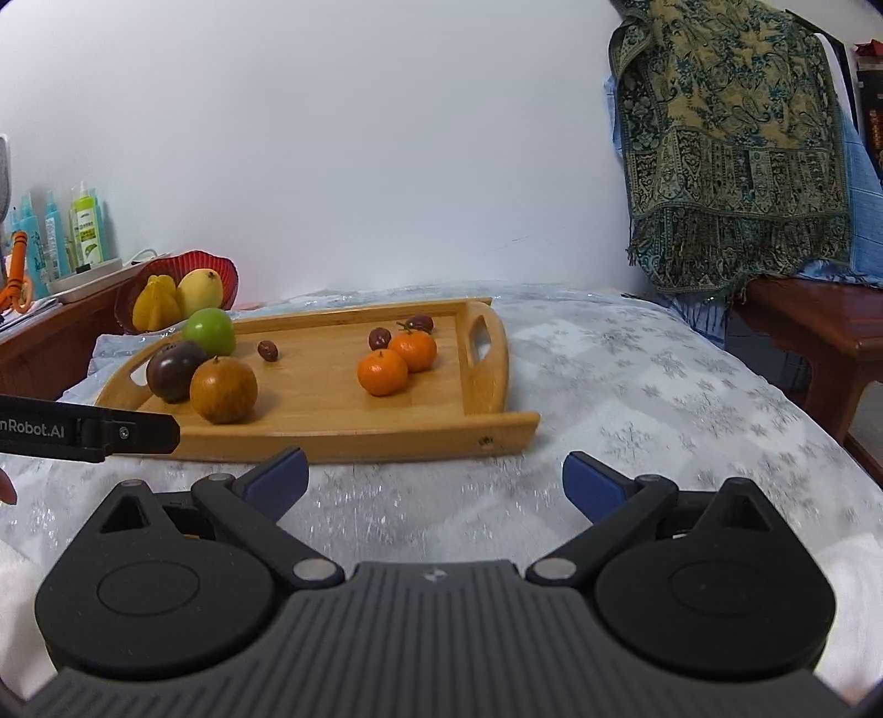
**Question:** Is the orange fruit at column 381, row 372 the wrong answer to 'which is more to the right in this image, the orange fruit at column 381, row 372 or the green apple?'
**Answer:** No

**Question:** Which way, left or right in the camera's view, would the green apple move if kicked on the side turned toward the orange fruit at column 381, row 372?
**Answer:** Left

